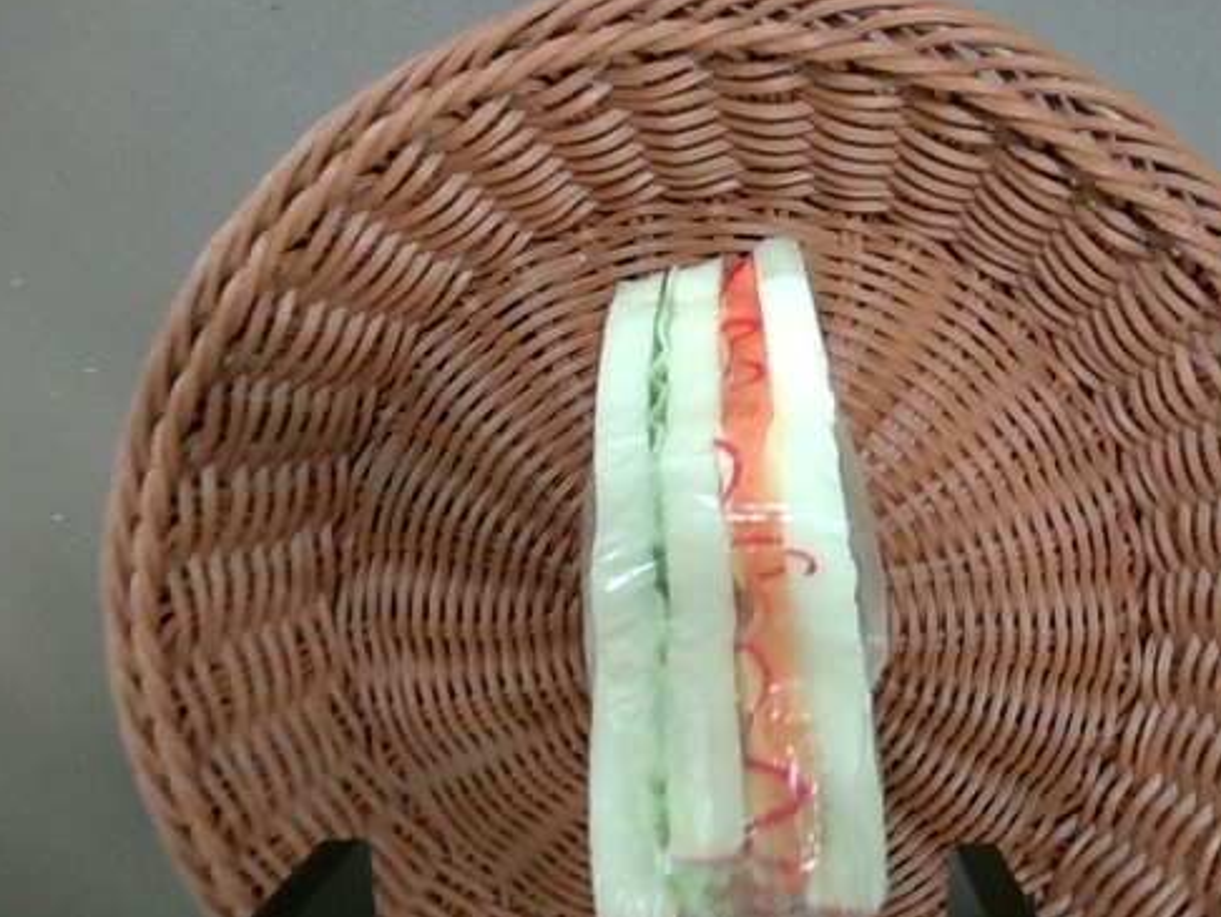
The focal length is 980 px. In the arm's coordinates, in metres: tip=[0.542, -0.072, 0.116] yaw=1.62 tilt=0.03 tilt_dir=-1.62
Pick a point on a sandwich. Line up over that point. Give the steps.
Sandwich: pixel (734, 611)
Where the gripper would land: (668, 857)
Error right in the picture ≈ 0.011 m
Error up in the picture ≈ 0.039 m
Picture right, in the arm's axes = (cos(yaw), sin(yaw)) = (cos(1.62), sin(1.62)) = (-0.049, 0.999)
Picture up, in the arm's axes = (-sin(yaw), cos(yaw)) = (-0.999, -0.049)
Move = error right * picture right + error up * picture up = 0.011 * (-0.049, 0.999) + 0.039 * (-0.999, -0.049) = (-0.040, 0.009) m
Goal = tip + move = (0.542, -0.072) + (-0.040, 0.009) = (0.502, -0.063) m
Distance to move = sqrt((-0.040)^2 + 0.009^2) = 0.041 m
Lined up before moving (within 0.02 m)? 0.041 >= 0.02, so no
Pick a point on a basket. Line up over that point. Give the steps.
Basket: pixel (1111, 561)
Where the gripper would land: (668, 857)
Error right in the picture ≈ 0.110 m
Error up in the picture ≈ 0.030 m
Picture right, in the arm's axes = (cos(yaw), sin(yaw)) = (cos(1.62), sin(1.62)) = (-0.049, 0.999)
Picture up, in the arm's axes = (-sin(yaw), cos(yaw)) = (-0.999, -0.049)
Move = error right * picture right + error up * picture up = 0.110 * (-0.049, 0.999) + 0.030 * (-0.999, -0.049) = (-0.035, 0.108) m
Goal = tip + move = (0.542, -0.072) + (-0.035, 0.108) = (0.507, 0.036) m
Distance to move = sqrt((-0.035)^2 + 0.108^2) = 0.114 m
Lined up before moving (within 0.02 m)? 0.114 >= 0.02, so no
